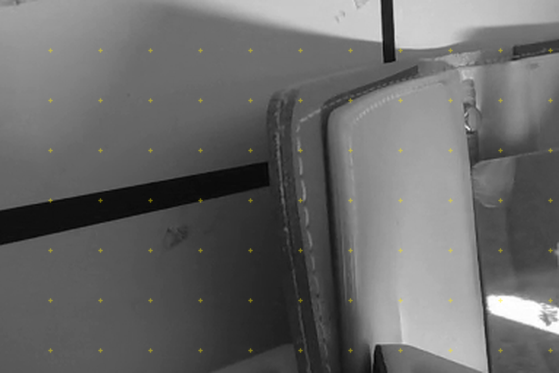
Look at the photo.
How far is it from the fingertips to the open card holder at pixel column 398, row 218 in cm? 2.7 centimetres
